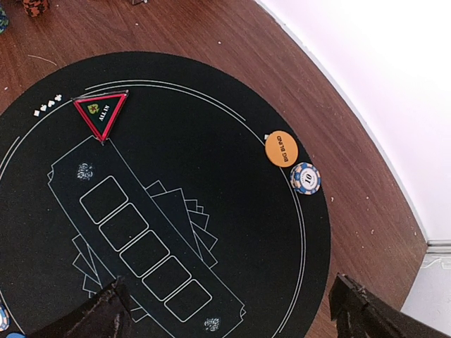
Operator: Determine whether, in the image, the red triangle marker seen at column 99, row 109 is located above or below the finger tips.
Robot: In the image, the red triangle marker seen at column 99, row 109 is above the finger tips.
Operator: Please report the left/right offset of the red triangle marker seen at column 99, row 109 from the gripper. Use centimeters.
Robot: Seen from the wrist camera, the red triangle marker seen at column 99, row 109 is offset from the fingertips by 14.7cm left.
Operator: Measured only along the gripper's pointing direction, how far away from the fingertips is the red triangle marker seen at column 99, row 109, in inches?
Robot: The approach-axis offset between the TCP and the red triangle marker seen at column 99, row 109 is 7.1in.
